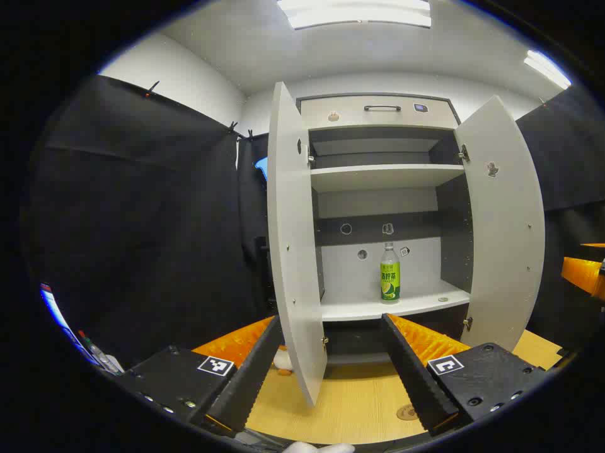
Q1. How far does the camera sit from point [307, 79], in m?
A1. 0.315

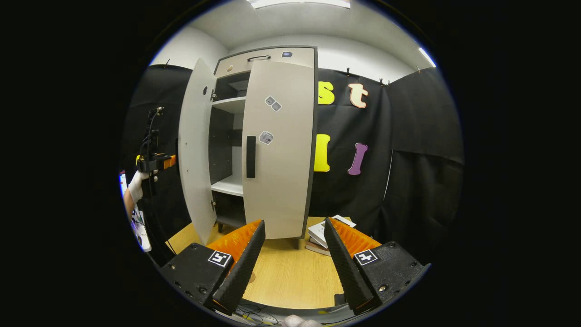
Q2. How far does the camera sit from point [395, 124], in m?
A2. 0.821

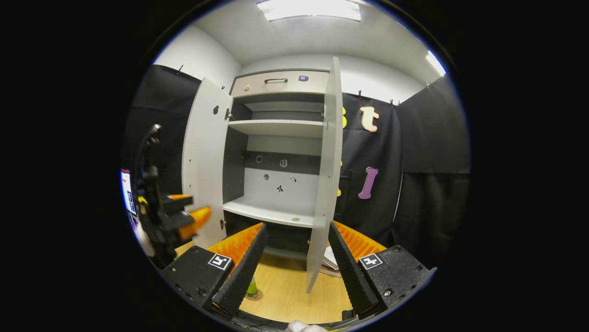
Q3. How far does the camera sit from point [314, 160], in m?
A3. 0.771

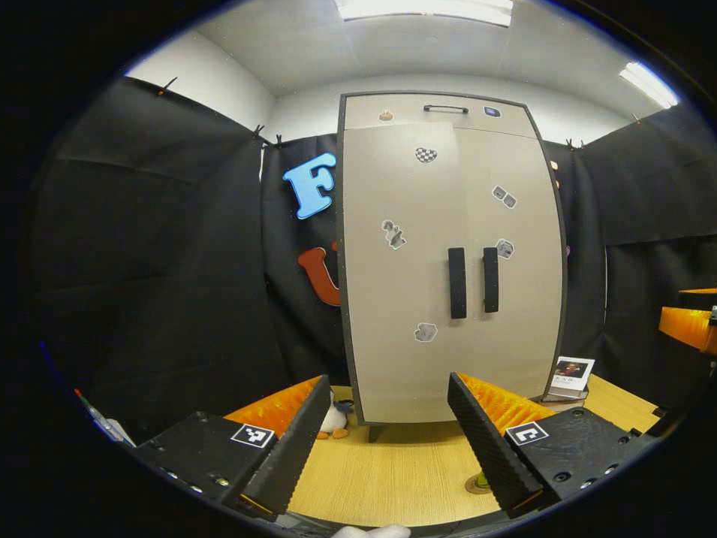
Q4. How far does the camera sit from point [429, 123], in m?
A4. 0.437

